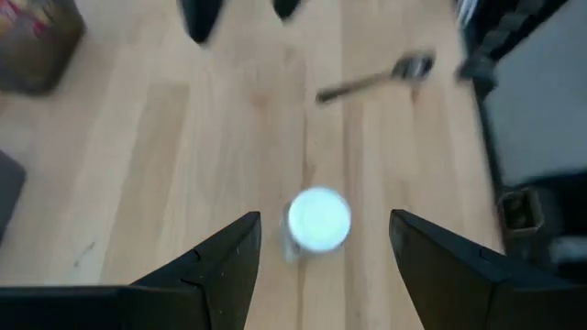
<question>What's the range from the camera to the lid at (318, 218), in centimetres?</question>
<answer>21 cm.</answer>
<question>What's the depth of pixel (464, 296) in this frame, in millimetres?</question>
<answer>66 mm.</answer>
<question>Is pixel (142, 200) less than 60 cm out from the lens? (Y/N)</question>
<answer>Y.</answer>
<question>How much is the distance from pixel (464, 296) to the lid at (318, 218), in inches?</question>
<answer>6 in.</answer>
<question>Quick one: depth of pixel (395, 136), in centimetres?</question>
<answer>37 cm.</answer>
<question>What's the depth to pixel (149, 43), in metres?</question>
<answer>0.37 m.</answer>
